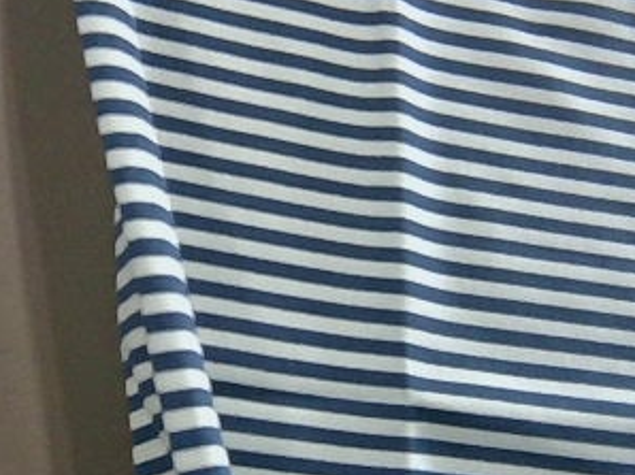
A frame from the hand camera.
Prompt: Depth reading at the point at <107, 367>? (in millimeters)
Response: Looks like 180 millimetres.

Prompt: How far are the point at <282, 218> and the point at <316, 24> from each other? (in millimeters)
Response: Roughly 43 millimetres in a straight line.

Prompt: What is the depth value of the point at <316, 24>? (in millimeters)
Response: Looks like 211 millimetres.

Prompt: Give the depth of the point at <386, 192> relative to the camera. (in millimeters)
Response: Roughly 207 millimetres.

Prompt: How far from the point at <233, 139> is the point at <107, 367>? (in millimeters)
Response: Close to 52 millimetres.

Prompt: Camera-to-point at <233, 139> range? (in millimeters)
Response: I'd estimate 199 millimetres.

Prompt: the depth at the point at <282, 226>? (in millimeters)
Response: The point at <282, 226> sits about 198 millimetres away.

